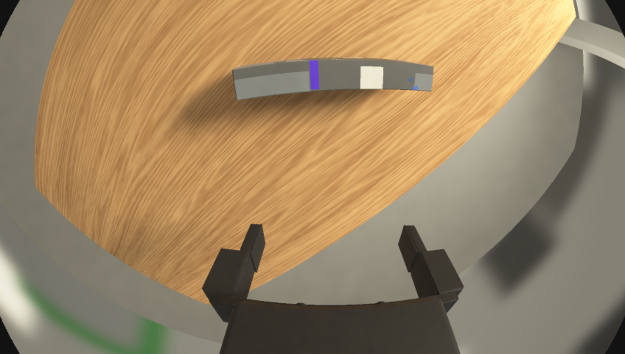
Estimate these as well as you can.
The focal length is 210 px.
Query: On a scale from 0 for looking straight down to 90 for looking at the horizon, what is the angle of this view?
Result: approx. 35°
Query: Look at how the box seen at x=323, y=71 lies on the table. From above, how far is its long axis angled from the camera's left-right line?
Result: approx. 3°
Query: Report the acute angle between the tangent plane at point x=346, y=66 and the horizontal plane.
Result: approx. 0°
